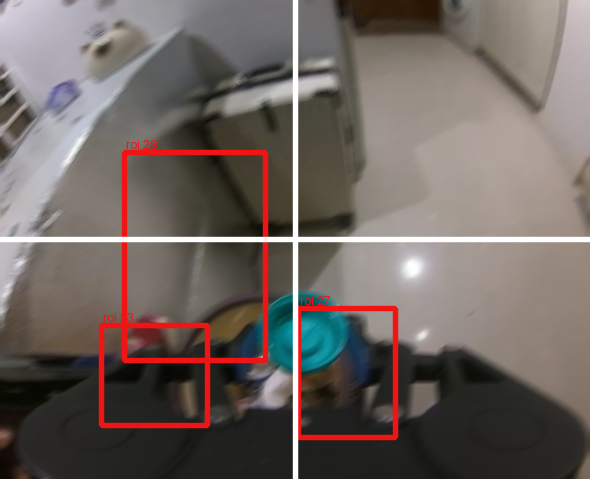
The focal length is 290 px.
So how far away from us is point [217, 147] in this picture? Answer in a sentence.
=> Seen from the camera, point [217, 147] lies at a depth of 73.0 centimeters.
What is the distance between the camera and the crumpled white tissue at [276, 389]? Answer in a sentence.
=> From the lens, the crumpled white tissue at [276, 389] is about 39.7 centimeters away.
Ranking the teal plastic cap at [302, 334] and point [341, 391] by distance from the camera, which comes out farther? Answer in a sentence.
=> In terms of distance to the camera, between the teal plastic cap at [302, 334] and point [341, 391] the larger belongs to point [341, 391].
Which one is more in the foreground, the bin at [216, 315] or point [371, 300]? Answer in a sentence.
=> Between the bin at [216, 315] and point [371, 300], the one closer to the camera is the bin at [216, 315].
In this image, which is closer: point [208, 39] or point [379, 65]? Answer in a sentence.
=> Measured from the camera, the closer of point [208, 39] and point [379, 65] is point [208, 39].
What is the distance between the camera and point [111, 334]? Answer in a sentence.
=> In camera coordinates, point [111, 334] has a depth of 34.2 centimeters.
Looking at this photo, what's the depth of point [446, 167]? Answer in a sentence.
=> By my estimate, point [446, 167] is 106.2 centimeters from the camera.
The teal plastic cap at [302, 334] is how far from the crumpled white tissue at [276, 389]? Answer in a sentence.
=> The Euclidean distance from the crumpled white tissue at [276, 389] to the teal plastic cap at [302, 334] measures 31.1 centimeters.
